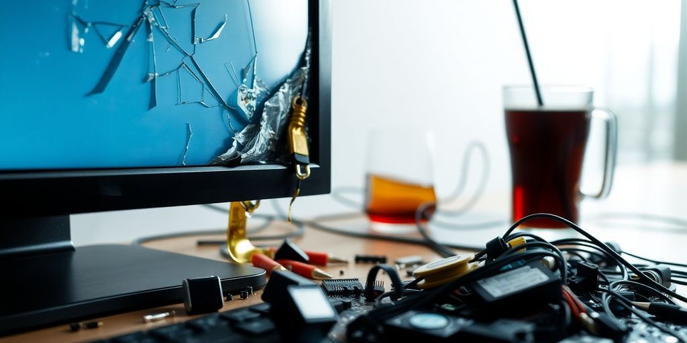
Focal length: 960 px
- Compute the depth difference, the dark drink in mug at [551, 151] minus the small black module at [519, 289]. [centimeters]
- 32.8 centimeters
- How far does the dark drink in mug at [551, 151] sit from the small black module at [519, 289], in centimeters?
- 35.4 centimeters
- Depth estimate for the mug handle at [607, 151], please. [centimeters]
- 100.3 centimeters
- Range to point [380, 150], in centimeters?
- 106.3 centimeters
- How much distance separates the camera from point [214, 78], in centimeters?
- 74.1 centimeters
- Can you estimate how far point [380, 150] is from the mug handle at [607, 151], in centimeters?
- 24.3 centimeters
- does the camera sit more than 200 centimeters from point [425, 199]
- no
